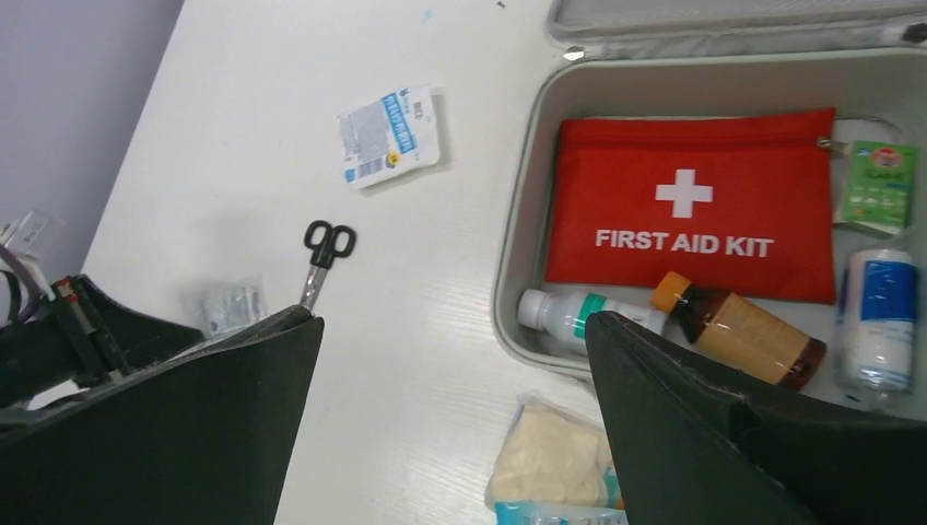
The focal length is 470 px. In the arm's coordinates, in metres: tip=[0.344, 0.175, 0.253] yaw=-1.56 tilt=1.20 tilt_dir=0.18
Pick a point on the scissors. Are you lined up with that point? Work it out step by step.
Scissors: pixel (323, 248)
Where the gripper would land if lowered vertically: (553, 360)
Error right in the picture ≈ -0.244 m
Error up in the picture ≈ 0.123 m
Picture right, in the arm's axes = (cos(yaw), sin(yaw)) = (cos(-1.56), sin(-1.56)) = (0.011, -1.000)
Picture up, in the arm's axes = (-sin(yaw), cos(yaw)) = (1.000, 0.011)
Move = error right · picture right + error up · picture up = -0.244 · (0.011, -1.000) + 0.123 · (1.000, 0.011) = (0.120, 0.245) m
Target = tip + move = (0.344, 0.175) + (0.120, 0.245) = (0.464, 0.420) m
Distance to move = √(0.120² + 0.245²) = 0.273 m
Lined up (within 0.02 m)? 0.273 ≥ 0.02, so no
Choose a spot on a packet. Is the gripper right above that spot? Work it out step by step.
Packet: pixel (390, 128)
Where the gripper would land if lowered vertically: (553, 360)
Error right in the picture ≈ -0.161 m
Error up in the picture ≈ 0.234 m
Picture right, in the arm's axes = (cos(yaw), sin(yaw)) = (cos(-1.56), sin(-1.56)) = (0.011, -1.000)
Picture up, in the arm's axes = (-sin(yaw), cos(yaw)) = (1.000, 0.011)
Move = error right · picture right + error up · picture up = -0.161 · (0.011, -1.000) + 0.234 · (1.000, 0.011) = (0.232, 0.164) m
Target = tip + move = (0.344, 0.175) + (0.232, 0.164) = (0.576, 0.339) m
Distance to move = √(0.232² + 0.164²) = 0.284 m
Lined up (within 0.02 m)? 0.284 ≥ 0.02, so no
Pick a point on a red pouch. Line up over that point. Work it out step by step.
Red pouch: pixel (693, 197)
Where the gripper would land if lowered vertically: (553, 360)
Error right in the picture ≈ 0.096 m
Error up in the picture ≈ 0.114 m
Picture right, in the arm's axes = (cos(yaw), sin(yaw)) = (cos(-1.56), sin(-1.56)) = (0.011, -1.000)
Picture up, in the arm's axes = (-sin(yaw), cos(yaw)) = (1.000, 0.011)
Move = error right · picture right + error up · picture up = 0.096 · (0.011, -1.000) + 0.114 · (1.000, 0.011) = (0.115, -0.095) m
Target = tip + move = (0.344, 0.175) + (0.115, -0.095) = (0.459, 0.080) m
Distance to move = √(0.115² + (-0.095)²) = 0.149 m
Lined up to begin with (within 0.02 m)? 0.149 ≥ 0.02, so no
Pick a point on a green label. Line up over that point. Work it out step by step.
Green label: pixel (883, 163)
Where the gripper would land if lowered vertically: (553, 360)
Error right in the picture ≈ 0.209 m
Error up in the picture ≈ 0.124 m
Picture right, in the arm's axes = (cos(yaw), sin(yaw)) = (cos(-1.56), sin(-1.56)) = (0.011, -1.000)
Picture up, in the arm's axes = (-sin(yaw), cos(yaw)) = (1.000, 0.011)
Move = error right · picture right + error up · picture up = 0.209 · (0.011, -1.000) + 0.124 · (1.000, 0.011) = (0.126, -0.208) m
Target = tip + move = (0.344, 0.175) + (0.126, -0.208) = (0.470, -0.033) m
Distance to move = √(0.126² + (-0.208)²) = 0.243 m
Lined up to begin with (within 0.02 m)? 0.243 ≥ 0.02, so no
